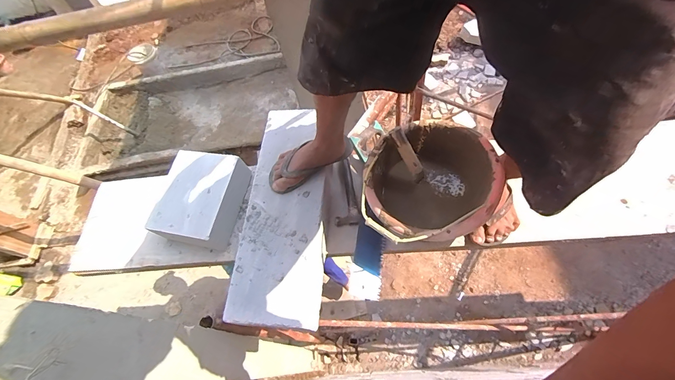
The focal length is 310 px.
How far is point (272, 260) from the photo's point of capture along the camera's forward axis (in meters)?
0.725

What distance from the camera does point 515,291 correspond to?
193.5cm

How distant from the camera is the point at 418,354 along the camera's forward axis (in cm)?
186.7

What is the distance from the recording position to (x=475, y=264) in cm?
206.0

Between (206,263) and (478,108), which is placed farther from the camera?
(478,108)

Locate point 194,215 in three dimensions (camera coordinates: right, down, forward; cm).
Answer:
(-36.3, 6.4, 80.0)

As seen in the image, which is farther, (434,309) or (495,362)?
(434,309)

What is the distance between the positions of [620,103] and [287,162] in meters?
0.613

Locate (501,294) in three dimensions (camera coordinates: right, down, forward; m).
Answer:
(1.009, 0.641, 1.939)

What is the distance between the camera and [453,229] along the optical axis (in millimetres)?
604

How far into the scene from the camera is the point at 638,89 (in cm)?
34.6

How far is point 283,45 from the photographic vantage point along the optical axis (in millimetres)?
1058

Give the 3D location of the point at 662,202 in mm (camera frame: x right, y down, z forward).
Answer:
(744, 28, 720)

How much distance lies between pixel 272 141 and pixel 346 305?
1562mm

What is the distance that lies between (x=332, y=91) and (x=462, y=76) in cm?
243.3

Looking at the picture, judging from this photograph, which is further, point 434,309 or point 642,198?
point 434,309

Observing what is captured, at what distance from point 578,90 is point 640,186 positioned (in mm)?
570

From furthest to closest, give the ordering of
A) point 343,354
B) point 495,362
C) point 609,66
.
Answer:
point 343,354, point 495,362, point 609,66

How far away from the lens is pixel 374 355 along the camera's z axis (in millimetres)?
1904

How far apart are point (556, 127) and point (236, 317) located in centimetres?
67.2

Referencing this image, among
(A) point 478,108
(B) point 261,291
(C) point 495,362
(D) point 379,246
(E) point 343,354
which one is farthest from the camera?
(A) point 478,108

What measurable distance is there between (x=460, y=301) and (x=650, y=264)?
1104mm

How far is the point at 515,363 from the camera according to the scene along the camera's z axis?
173.4cm
